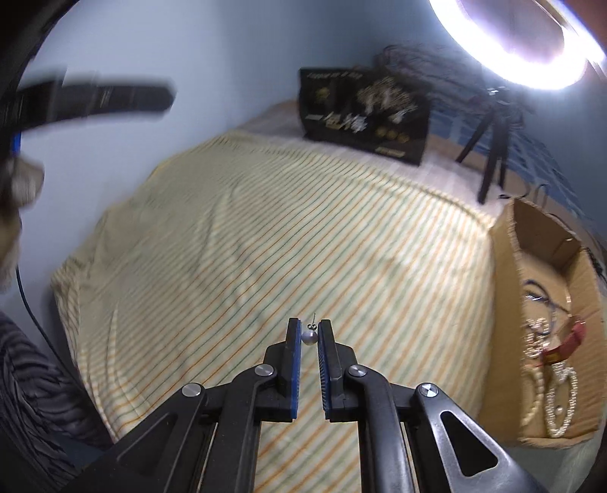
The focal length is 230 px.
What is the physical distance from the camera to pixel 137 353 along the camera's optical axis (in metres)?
0.178

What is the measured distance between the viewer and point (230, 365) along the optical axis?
0.174 metres

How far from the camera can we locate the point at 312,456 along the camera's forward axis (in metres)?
0.126

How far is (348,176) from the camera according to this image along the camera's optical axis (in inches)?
12.28

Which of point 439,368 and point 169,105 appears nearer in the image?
point 169,105

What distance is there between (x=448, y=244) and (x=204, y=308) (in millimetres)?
270

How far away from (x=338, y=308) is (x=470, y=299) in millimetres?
135

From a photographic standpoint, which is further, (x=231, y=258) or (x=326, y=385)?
(x=231, y=258)

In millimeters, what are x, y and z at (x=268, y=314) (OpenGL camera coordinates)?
(-32, -44, -200)

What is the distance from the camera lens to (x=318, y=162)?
342 millimetres

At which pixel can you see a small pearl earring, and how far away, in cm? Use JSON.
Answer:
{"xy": [308, 337], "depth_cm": 11.8}

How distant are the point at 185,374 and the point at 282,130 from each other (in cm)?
48.0

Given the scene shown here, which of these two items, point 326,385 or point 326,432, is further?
point 326,432

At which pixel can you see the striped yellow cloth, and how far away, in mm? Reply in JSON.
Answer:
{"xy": [265, 235], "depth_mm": 256}

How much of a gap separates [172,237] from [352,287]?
0.228 metres

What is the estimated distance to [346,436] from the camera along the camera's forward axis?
0.438ft

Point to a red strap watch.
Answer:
(569, 339)

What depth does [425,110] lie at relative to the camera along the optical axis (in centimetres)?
26.9

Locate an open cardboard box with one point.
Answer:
(508, 303)

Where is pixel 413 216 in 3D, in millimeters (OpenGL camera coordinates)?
(131, 57, -258)

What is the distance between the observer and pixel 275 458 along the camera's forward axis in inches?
4.95
